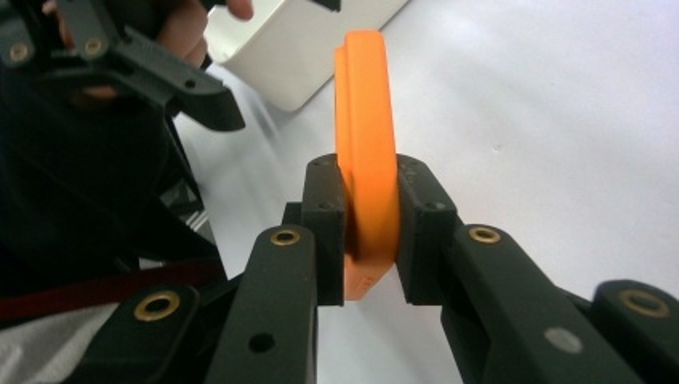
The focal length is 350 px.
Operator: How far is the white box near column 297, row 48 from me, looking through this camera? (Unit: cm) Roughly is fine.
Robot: 31 centimeters
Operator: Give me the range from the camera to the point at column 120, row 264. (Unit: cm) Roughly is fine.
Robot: 40 centimeters
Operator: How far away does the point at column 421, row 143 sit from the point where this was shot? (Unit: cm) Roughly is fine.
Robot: 27 centimeters
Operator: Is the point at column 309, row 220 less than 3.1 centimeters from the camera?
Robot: no
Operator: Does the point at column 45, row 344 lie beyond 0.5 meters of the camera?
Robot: no
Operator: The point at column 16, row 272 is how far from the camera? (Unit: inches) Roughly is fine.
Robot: 12 inches
